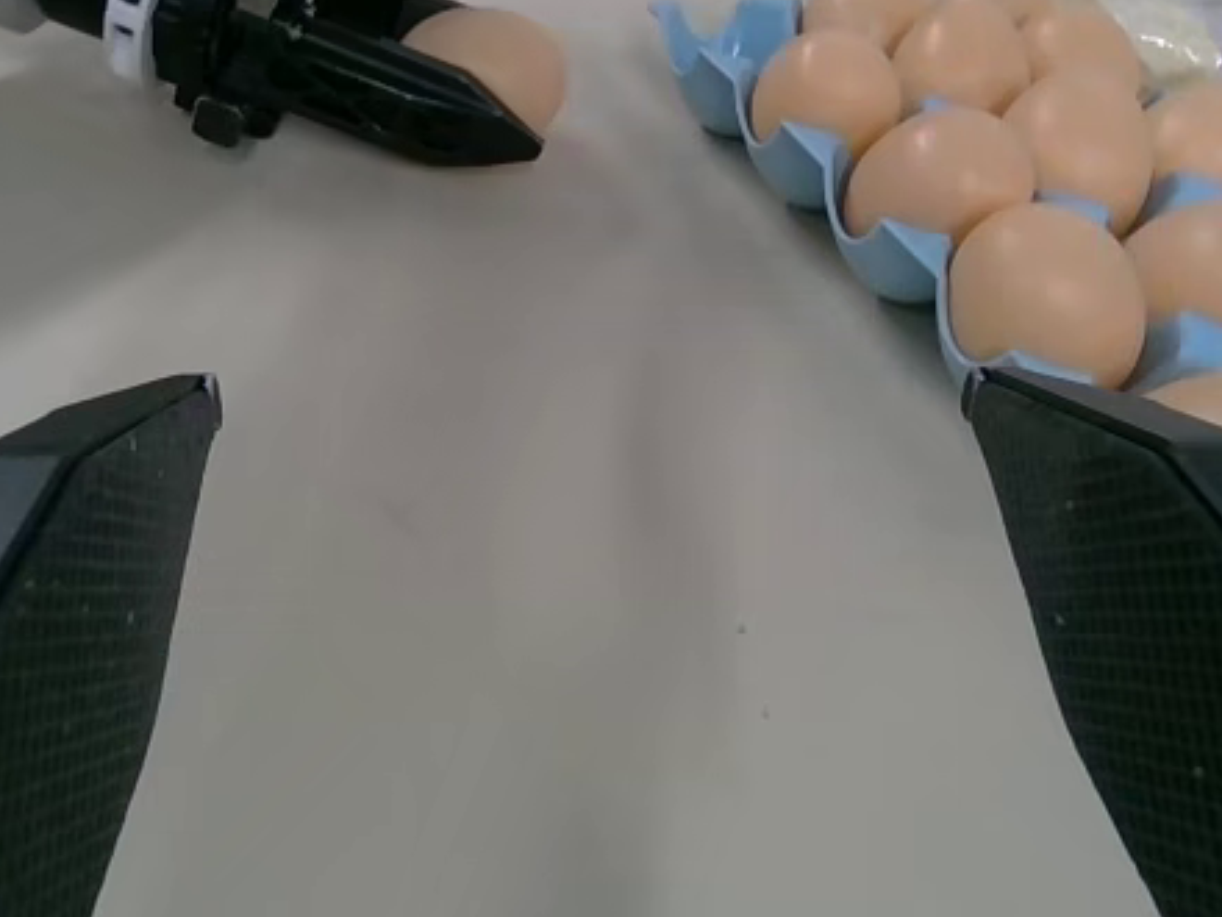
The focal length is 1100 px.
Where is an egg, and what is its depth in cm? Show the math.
Location: (1042, 287)
Endpoints: (950, 268), (1143, 309)
Size in pixels = sqrt((1143 - 950)^2 + (309 - 268)^2) = 197 px
True size ≈ 4.0 cm
Distance from the camera = focal length * true size / size in pixels = 1100 * 4.0 / 197 = 22.3 cm
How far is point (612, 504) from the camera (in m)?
0.225
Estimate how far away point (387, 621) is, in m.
0.196
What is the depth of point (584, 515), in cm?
22.2
